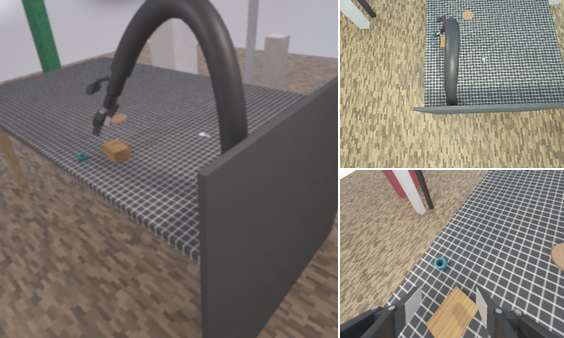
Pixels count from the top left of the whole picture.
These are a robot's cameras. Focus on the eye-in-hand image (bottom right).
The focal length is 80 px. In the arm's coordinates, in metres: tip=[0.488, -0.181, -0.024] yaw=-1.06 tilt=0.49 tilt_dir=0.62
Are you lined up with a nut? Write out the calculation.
Nut: at (438, 261)
Spot straight below the gripper: (452, 292)
Offset right in the picture ≈ -0.046 m
Offset up in the picture ≈ 0.079 m
Picture right, in the arm's axes = (cos(yaw), sin(yaw)) = (cos(-1.06), sin(-1.06)) = (0.489, -0.872)
Picture up, in the arm's axes = (-sin(yaw), cos(yaw)) = (0.872, 0.489)
Move = offset right · picture right + offset up · picture up = -0.046 · (0.489, -0.872) + 0.079 · (0.872, 0.489) = (0.046, 0.079) m
Target = tip + move = (0.488, -0.181) + (0.046, 0.079) = (0.534, -0.102) m
Distance to move = √(0.046² + 0.079²) = 0.091 m
Lined up (within 0.02 m)? 0.091 ≥ 0.02, so no
